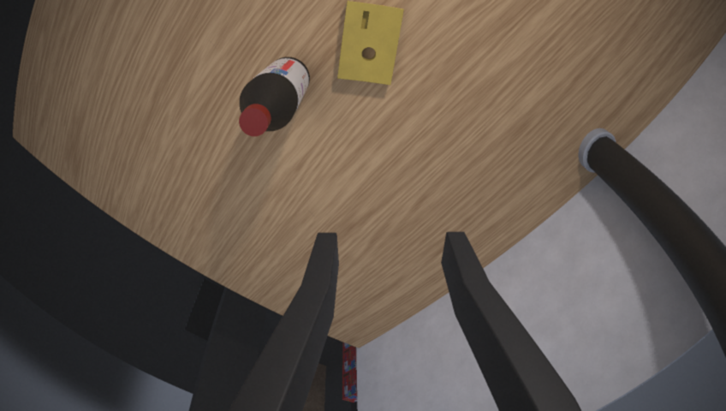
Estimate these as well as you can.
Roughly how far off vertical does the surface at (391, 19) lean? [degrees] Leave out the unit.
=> 90
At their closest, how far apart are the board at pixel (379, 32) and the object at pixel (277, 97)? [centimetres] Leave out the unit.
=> 4.2
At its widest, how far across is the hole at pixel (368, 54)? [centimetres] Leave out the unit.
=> 2.0
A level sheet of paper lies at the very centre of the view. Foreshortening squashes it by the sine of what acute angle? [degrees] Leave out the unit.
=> 54
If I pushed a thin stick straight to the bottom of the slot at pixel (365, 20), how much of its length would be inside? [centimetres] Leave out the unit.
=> 0.9
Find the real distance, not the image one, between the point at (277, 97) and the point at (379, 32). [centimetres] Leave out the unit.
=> 18.3
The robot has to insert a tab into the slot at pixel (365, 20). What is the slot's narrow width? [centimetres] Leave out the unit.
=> 0.8
